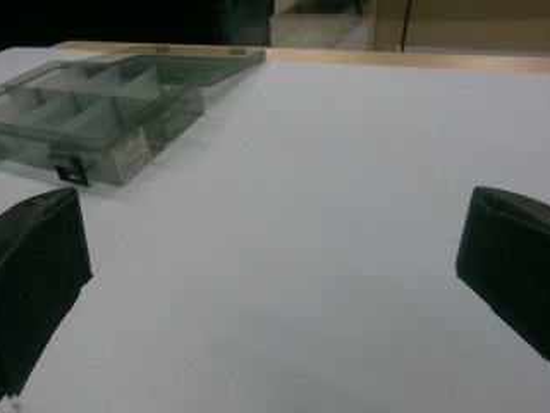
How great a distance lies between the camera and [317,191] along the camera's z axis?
0.817 ft

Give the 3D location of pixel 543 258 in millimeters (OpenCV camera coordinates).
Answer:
(50, 10, 73)

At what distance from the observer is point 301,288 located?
191mm

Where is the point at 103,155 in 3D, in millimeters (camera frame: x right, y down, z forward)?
(-119, -35, 250)

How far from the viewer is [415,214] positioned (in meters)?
0.23

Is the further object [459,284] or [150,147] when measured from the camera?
[150,147]

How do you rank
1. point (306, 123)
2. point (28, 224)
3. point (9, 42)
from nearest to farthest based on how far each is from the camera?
1. point (28, 224)
2. point (306, 123)
3. point (9, 42)

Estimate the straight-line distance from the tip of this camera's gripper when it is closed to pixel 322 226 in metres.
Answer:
0.12

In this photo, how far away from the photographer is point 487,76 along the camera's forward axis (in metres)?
0.35

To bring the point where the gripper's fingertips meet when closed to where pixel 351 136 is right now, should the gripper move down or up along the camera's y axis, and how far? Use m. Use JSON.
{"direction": "up", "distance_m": 0.061}

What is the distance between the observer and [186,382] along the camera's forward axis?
15.6cm

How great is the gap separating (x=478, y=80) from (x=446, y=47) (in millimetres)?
1179

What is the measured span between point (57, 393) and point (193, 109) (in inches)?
9.67

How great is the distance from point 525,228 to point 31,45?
3.464 ft

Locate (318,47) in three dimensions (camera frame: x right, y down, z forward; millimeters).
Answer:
(282, -1040, 2465)

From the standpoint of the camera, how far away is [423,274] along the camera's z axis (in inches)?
7.62

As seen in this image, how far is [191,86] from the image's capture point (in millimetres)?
321

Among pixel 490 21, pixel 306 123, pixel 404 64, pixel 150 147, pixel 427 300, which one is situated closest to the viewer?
pixel 427 300

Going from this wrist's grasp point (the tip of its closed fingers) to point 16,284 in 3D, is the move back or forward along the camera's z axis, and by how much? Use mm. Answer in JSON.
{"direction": "back", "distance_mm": 52}

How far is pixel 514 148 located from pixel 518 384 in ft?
0.57

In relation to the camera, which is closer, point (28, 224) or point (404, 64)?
point (28, 224)

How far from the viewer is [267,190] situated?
0.26 metres

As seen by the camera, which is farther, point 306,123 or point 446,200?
point 306,123

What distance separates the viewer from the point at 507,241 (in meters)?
0.08

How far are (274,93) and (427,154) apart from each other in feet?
0.54

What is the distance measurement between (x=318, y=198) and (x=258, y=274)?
0.07m

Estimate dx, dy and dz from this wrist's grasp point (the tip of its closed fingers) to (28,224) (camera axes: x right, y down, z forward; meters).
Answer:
(-0.046, -0.003, -0.047)
